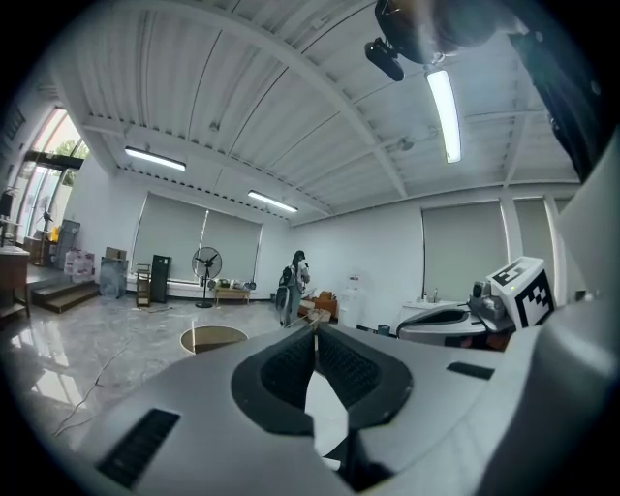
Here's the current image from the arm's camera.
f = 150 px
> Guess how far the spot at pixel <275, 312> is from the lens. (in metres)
3.48 m
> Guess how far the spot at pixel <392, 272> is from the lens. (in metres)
2.57 m
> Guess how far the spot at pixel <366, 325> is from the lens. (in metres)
2.68 m
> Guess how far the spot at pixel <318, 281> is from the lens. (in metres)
3.75 m
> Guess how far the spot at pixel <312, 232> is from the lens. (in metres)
4.17 m
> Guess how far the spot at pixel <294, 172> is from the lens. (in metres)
2.44 m
